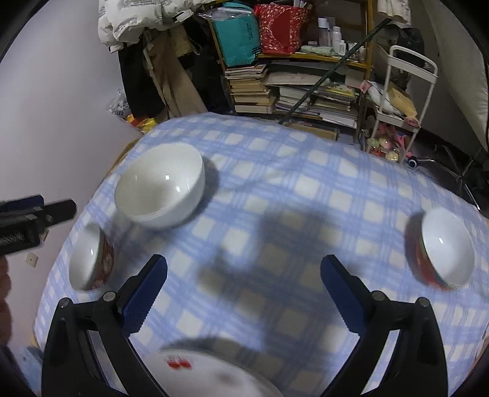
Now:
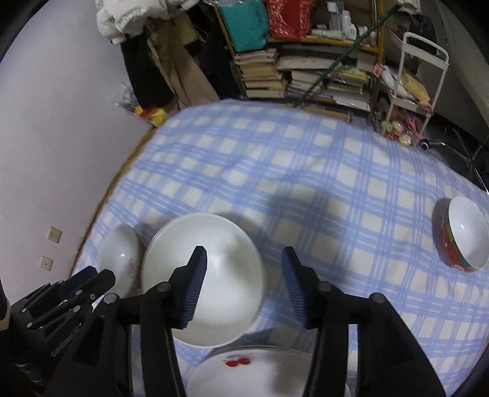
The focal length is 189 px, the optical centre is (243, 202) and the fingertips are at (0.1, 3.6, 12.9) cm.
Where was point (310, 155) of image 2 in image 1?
[271, 166]
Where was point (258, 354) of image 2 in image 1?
[199, 360]
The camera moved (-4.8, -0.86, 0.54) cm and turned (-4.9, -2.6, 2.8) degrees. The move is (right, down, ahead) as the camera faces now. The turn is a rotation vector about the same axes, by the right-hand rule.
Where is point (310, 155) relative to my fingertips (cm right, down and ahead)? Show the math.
Match in image 1: (271, 166)
Lens distortion: too large to triangulate
Depth ≈ 26.3 cm
Right of the camera ≈ 9.8 cm
Down from the camera ≈ -7.0 cm
Offset = (right, down, depth) - fingertips = (9.8, -7.0, 26.3) - (0.1, 3.6, 12.9) = (9.7, -10.6, 13.4) cm
If I closed now, would that point be between the fingertips? no
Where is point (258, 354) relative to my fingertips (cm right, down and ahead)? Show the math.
Match in image 1: (199, 360)
Lens distortion: too large to triangulate
Depth ≈ 14.7 cm
Right of the camera ≈ 1.5 cm
Down from the camera ≈ 15.6 cm
Offset = (right, down, depth) - fingertips = (1.5, 15.6, 14.7) - (0.1, 3.6, 12.9) = (1.4, 12.0, 1.8) cm
If I closed now, would that point be between the fingertips? no
